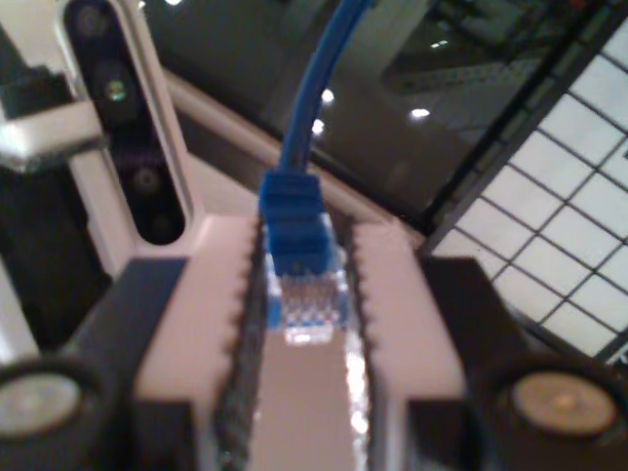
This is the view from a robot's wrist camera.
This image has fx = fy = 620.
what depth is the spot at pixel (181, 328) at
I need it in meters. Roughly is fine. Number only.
0.08
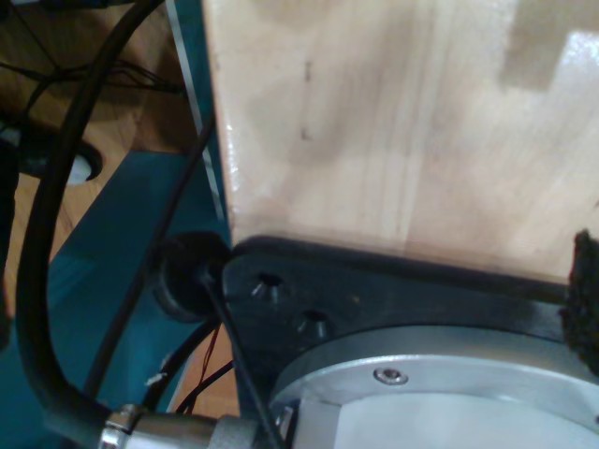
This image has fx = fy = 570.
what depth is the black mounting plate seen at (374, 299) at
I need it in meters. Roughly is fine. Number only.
0.13
